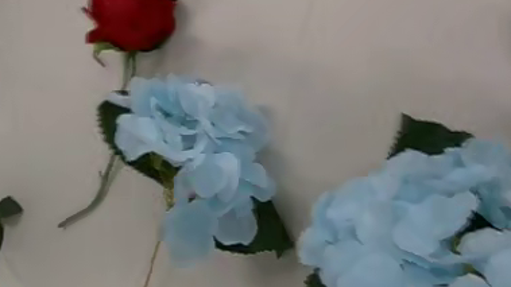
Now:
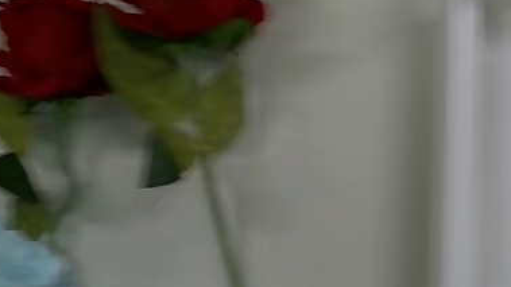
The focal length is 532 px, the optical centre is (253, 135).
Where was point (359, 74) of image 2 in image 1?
out of view
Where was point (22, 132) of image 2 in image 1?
out of view
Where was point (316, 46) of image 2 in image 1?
out of view
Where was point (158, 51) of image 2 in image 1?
out of view
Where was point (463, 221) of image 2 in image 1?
out of view
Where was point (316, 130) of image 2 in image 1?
out of view
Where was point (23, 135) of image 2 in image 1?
out of view
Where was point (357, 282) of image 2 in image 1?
out of view
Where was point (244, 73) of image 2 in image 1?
out of view
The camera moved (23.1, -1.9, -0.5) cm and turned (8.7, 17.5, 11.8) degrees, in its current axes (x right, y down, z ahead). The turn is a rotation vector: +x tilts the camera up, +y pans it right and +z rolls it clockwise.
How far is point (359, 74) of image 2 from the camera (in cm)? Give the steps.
Same point in image 1: out of view, so can't triangulate
Depth by eye: about 29.6 cm
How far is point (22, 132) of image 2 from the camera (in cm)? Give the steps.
Same point in image 1: out of view, so can't triangulate
Depth by eye: about 33.4 cm
